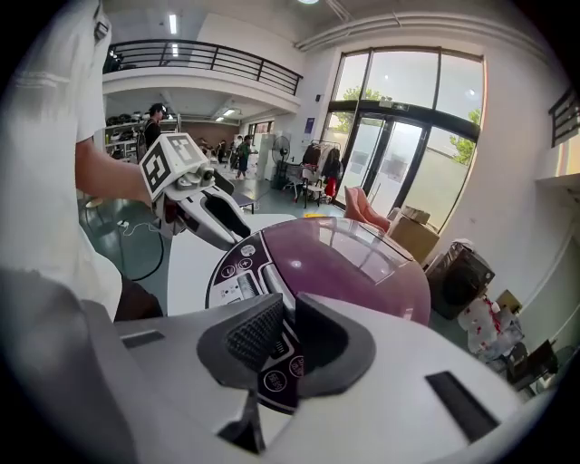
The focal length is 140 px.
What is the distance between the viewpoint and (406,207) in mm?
1405

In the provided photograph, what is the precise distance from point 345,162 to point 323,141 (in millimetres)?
918

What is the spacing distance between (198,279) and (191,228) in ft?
0.77

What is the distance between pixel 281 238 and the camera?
0.18 m

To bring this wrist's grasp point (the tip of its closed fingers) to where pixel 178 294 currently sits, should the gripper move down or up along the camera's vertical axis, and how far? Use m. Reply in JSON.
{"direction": "down", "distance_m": 0.119}

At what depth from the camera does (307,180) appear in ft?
9.73

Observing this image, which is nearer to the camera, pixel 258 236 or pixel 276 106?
pixel 258 236

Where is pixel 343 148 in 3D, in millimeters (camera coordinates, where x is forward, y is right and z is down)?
(3027, 1334, -1988)

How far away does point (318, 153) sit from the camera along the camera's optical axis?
10.163 feet

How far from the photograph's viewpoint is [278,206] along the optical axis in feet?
9.59

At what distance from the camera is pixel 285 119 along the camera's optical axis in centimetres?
394.3

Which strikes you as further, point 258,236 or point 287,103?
point 287,103

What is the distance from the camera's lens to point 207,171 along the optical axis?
0.667ft

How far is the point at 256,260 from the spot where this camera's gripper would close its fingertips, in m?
0.05

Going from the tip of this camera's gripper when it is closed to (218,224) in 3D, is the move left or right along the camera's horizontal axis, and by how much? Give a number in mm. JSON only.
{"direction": "left", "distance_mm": 99}

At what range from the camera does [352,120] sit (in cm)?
266.5

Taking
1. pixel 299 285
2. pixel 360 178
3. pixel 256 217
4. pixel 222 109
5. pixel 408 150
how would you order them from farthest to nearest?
1. pixel 222 109
2. pixel 360 178
3. pixel 408 150
4. pixel 256 217
5. pixel 299 285

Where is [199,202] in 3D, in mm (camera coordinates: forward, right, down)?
(189, -140, -39)

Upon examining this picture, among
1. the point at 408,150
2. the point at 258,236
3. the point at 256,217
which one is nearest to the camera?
the point at 258,236

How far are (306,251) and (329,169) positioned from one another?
3.23 m

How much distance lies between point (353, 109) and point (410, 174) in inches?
79.73

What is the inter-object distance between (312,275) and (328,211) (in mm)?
3145

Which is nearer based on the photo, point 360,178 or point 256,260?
point 256,260

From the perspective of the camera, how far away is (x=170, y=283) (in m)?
0.29

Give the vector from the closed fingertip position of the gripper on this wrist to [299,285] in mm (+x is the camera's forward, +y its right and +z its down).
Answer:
(25, 16, 4)

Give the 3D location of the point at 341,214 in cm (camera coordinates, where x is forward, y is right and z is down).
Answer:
(314.8, 120.7, -31.9)

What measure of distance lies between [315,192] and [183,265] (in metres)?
3.27
